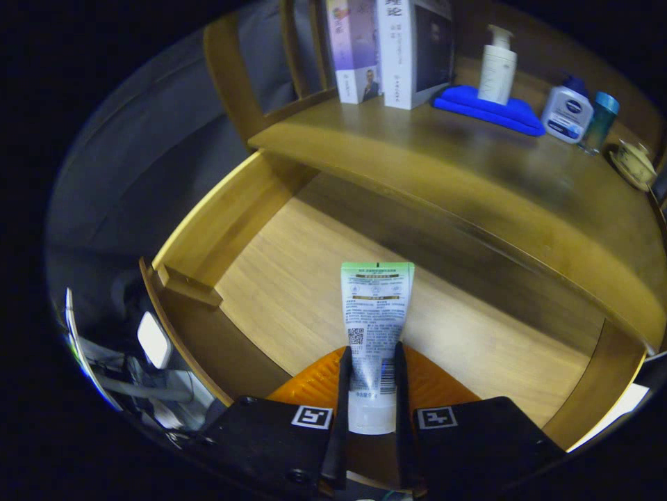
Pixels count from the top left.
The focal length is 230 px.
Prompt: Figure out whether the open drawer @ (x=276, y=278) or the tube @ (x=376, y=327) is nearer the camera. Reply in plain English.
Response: Going with the tube.

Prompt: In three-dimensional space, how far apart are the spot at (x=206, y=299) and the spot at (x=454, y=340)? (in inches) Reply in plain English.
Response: Approximately 11.1 inches.

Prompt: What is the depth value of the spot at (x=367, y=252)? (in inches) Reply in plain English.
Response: 9.7 inches or so.

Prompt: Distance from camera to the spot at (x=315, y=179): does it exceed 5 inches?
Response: Yes.

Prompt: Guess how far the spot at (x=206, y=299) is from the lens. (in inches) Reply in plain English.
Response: The depth is 9.6 inches.

